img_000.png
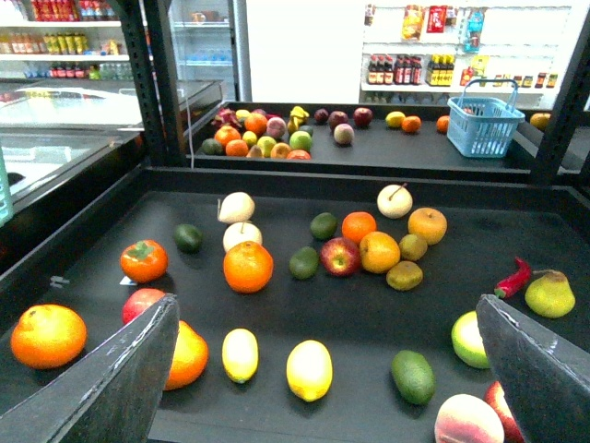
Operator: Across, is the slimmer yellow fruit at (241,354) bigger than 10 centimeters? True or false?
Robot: false
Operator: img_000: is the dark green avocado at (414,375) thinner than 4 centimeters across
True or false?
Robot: false
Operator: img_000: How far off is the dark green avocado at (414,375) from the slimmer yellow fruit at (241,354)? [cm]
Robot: 25.0
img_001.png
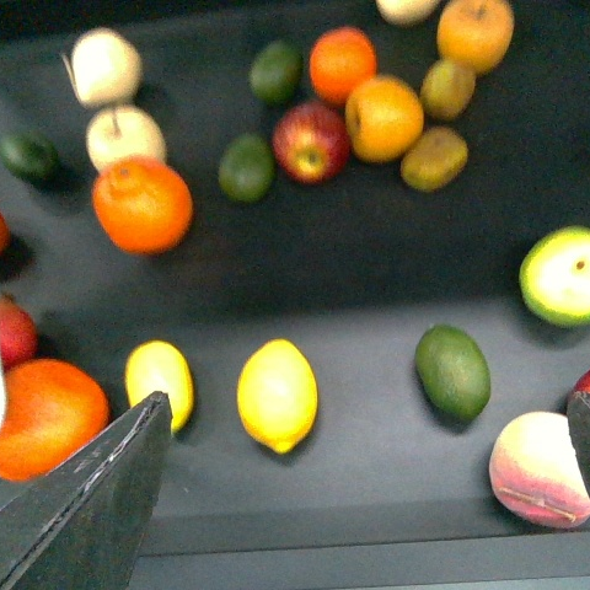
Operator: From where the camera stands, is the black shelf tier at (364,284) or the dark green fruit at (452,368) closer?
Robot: dark green fruit
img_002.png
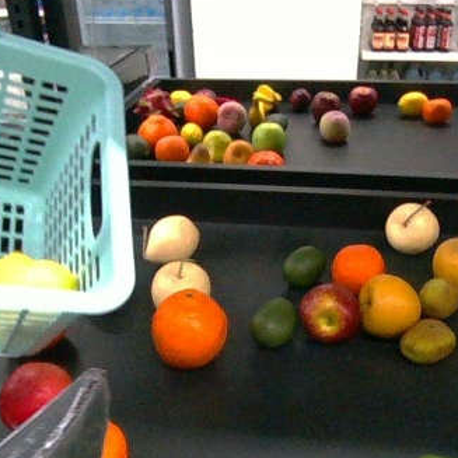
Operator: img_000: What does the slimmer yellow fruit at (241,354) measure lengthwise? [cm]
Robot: 8.0
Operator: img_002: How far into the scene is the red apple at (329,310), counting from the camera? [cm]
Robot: 73.1
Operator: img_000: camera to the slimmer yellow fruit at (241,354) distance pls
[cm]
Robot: 54.0
